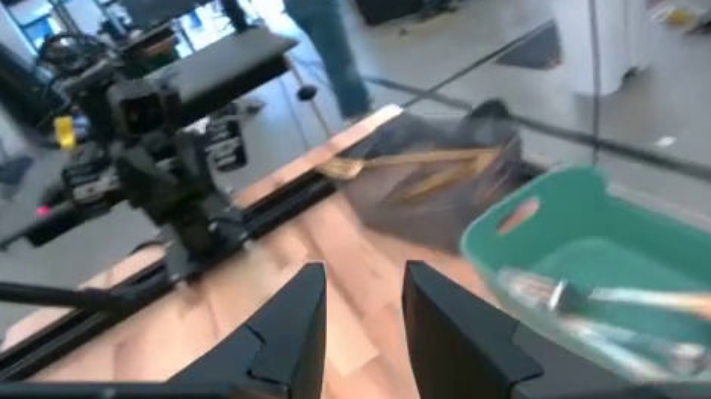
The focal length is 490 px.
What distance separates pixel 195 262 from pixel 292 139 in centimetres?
270.0

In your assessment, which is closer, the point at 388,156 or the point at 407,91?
the point at 388,156

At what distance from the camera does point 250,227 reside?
0.701 meters

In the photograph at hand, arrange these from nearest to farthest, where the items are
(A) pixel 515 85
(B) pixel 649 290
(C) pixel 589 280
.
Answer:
(B) pixel 649 290 < (C) pixel 589 280 < (A) pixel 515 85

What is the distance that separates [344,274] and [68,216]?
2.429ft

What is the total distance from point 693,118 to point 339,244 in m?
1.865

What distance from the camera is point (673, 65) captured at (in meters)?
2.268

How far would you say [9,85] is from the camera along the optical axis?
425.0 centimetres

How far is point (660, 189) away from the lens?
1.689 m

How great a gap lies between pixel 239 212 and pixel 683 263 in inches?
21.73

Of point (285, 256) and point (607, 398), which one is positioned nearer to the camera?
point (607, 398)

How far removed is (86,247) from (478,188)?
9.658 feet

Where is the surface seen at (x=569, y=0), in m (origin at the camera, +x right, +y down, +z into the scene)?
(0.888, -0.830, 2.086)

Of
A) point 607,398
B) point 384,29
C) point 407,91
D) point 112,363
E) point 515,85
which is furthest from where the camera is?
point 384,29

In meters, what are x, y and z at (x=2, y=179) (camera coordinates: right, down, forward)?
(-2.885, -0.167, 3.782)

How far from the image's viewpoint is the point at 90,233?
3008mm

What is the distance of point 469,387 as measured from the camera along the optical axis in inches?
2.95

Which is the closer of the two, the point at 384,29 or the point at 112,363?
the point at 112,363

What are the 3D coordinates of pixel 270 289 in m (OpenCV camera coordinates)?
(-0.105, 0.109, 0.592)

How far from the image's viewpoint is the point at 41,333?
67.3cm

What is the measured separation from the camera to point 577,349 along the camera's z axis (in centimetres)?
30.7

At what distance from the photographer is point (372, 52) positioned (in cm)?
420.6

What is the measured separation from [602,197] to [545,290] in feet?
0.317
